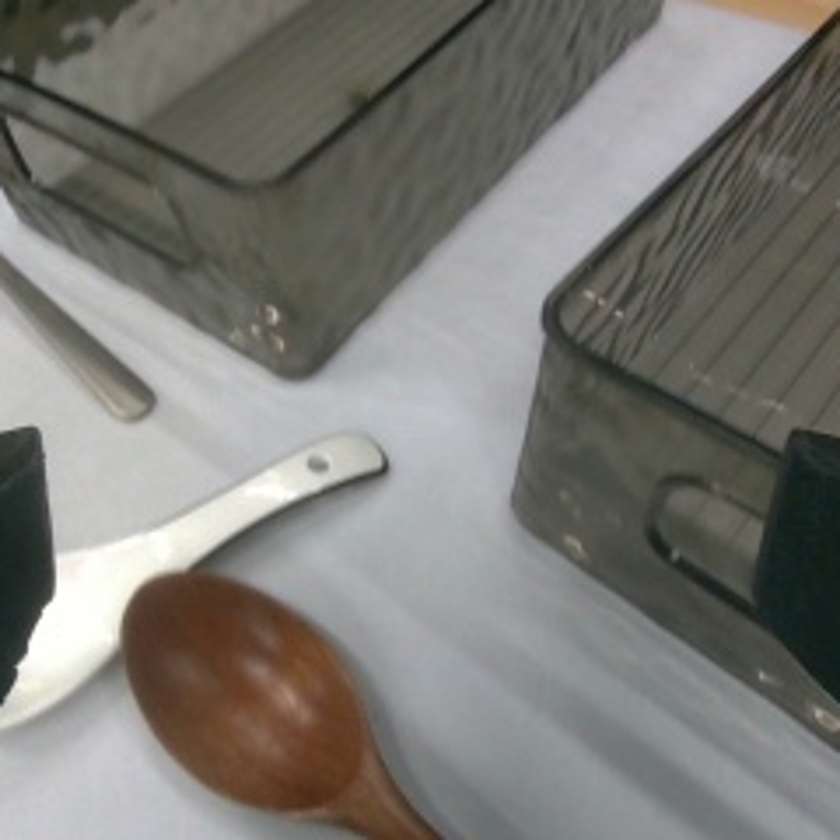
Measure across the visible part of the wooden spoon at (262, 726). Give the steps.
Actual size ≈ 4.2 cm
Opposite edges: (182, 769), (352, 679)
Size in pixels = √((352 − 182)² + (769 − 679)²) = 192 px
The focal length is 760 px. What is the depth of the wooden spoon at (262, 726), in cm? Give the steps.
Depth = focal length × actual size ÷ size in pixels = 760 × 4.2 ÷ 192 = 16.6 cm
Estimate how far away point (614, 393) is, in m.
0.14
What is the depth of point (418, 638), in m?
0.19
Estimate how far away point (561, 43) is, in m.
0.26
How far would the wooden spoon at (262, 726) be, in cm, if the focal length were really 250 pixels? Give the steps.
Depth = focal length × actual size ÷ size in pixels = 250 × 4.2 ÷ 192 = 5.5 cm
